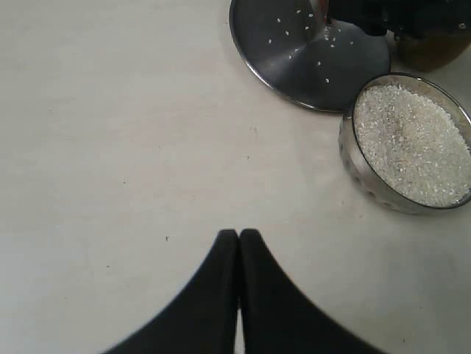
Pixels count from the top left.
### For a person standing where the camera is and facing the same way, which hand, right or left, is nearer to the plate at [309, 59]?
Right.

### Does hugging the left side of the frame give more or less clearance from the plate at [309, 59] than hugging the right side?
More.

